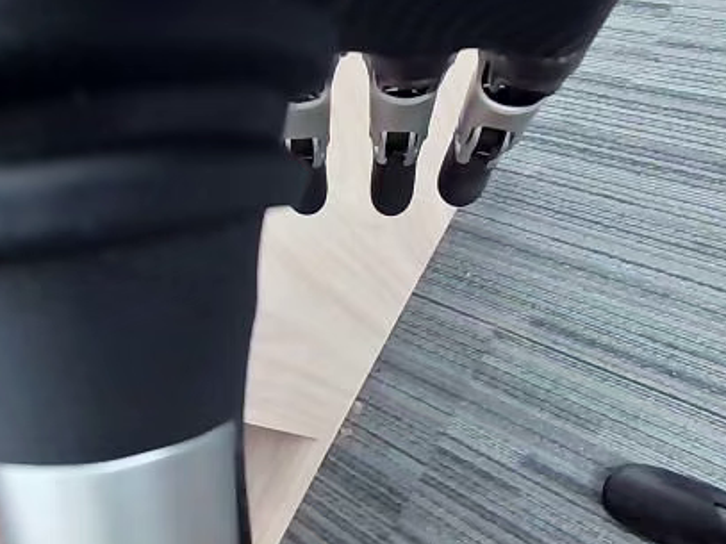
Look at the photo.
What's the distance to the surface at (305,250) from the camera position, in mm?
443 millimeters

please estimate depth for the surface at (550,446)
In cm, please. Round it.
56 centimeters

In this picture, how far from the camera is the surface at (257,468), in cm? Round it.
58 centimeters

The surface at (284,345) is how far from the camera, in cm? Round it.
47 centimeters

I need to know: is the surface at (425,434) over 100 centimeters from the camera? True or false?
False

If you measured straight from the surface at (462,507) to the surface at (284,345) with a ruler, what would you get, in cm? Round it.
28 centimeters

